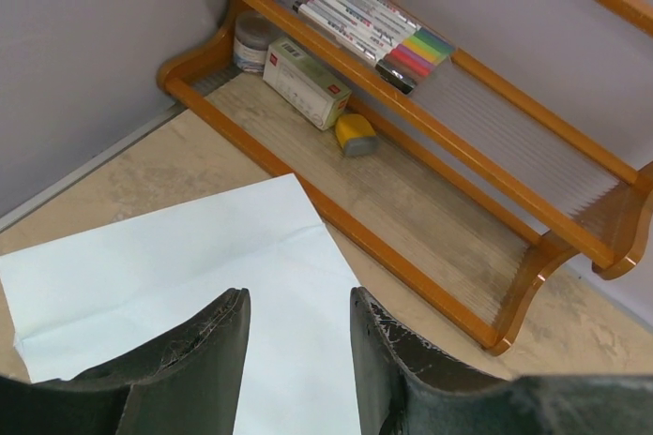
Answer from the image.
**Measure the sideways offset of the wooden rack near [601, 232] from the jaws.**
25.9 cm right.

**How far forward of the tool tip is the wooden rack near [601, 232], along the tool axis?**
About 15.4 cm along the axis.

